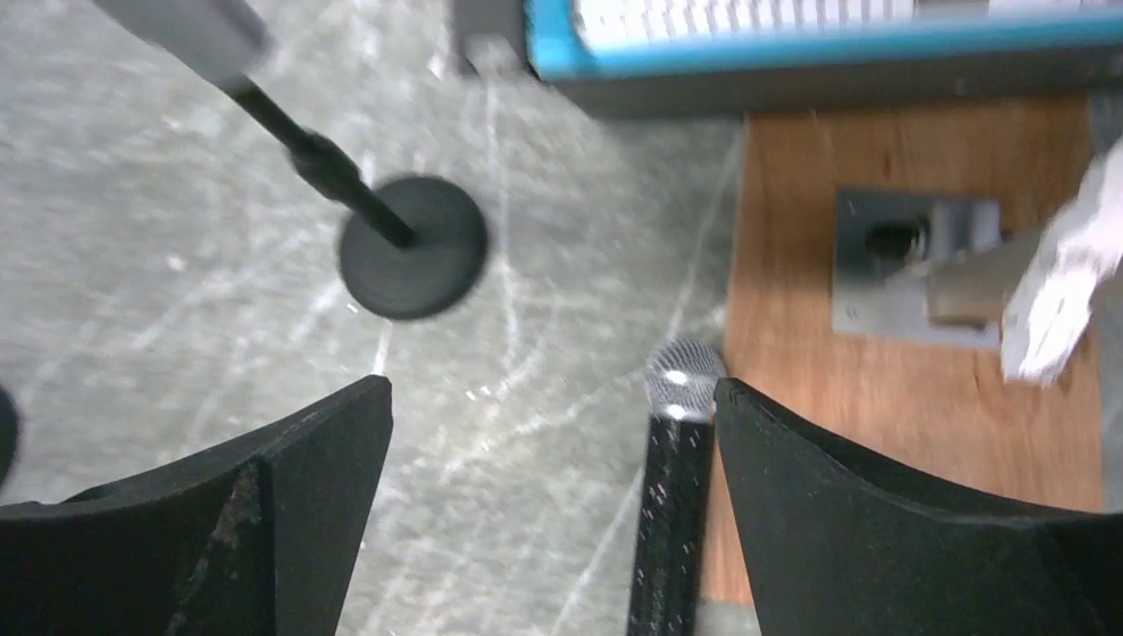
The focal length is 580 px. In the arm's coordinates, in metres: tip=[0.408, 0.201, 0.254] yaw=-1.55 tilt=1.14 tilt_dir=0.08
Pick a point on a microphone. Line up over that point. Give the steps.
Microphone: at (683, 371)
Spot straight below the gripper: (612, 437)
Gap right in the picture ~ 0.046 m
Gap up in the picture ~ 0.035 m
Picture right, in the arm's axes = (cos(yaw), sin(yaw)) = (cos(-1.55), sin(-1.55)) = (0.021, -1.000)
Picture up, in the arm's axes = (-sin(yaw), cos(yaw)) = (1.000, 0.021)
Move = gap right * picture right + gap up * picture up = 0.046 * (0.021, -1.000) + 0.035 * (1.000, 0.021) = (0.036, -0.045) m
Goal = tip + move = (0.408, 0.201) + (0.036, -0.045) = (0.444, 0.156) m
Distance to move = sqrt(0.036**2 + (-0.045)**2) = 0.058 m
Lined up already (within 0.02 m)? 0.058 >= 0.02, so no
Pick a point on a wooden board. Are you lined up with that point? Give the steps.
Wooden board: at (918, 400)
Spot straight below the gripper: (612, 437)
Gap right in the picture ~ 0.188 m
Gap up in the picture ~ 0.020 m
Picture right, in the arm's axes = (cos(yaw), sin(yaw)) = (cos(-1.55), sin(-1.55)) = (0.021, -1.000)
Picture up, in the arm's axes = (-sin(yaw), cos(yaw)) = (1.000, 0.021)
Move = gap right * picture right + gap up * picture up = 0.188 * (0.021, -1.000) + 0.020 * (1.000, 0.021) = (0.024, -0.188) m
Goal = tip + move = (0.408, 0.201) + (0.024, -0.188) = (0.432, 0.013) m
Distance to move = sqrt(0.024**2 + (-0.188)**2) = 0.190 m
Lined up (within 0.02 m)? 0.190 >= 0.02, so no
